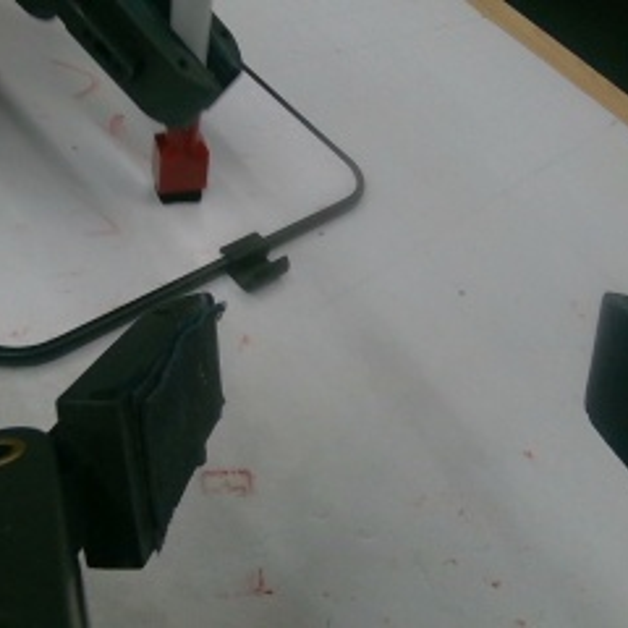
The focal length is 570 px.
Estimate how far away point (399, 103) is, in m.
0.297
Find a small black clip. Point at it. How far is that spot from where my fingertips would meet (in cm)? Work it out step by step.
Where the fingertips would meet: at (405, 346), depth ≈ 11.2 cm
Small black clip: at (252, 268), depth ≈ 19.6 cm
Forward = object depth − fingertip depth = 19.6 − 11.2 = 8.4 cm
Right of the fingertips ≈ -4.6 cm
Down from the fingertips ≈ -2.2 cm
Straight-line distance = √(forward² + right² + down²) = √(8.4² + (-4.6)² + (-2.2)²) = 9.8 cm
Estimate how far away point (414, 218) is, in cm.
24.6
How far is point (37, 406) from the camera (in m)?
0.149
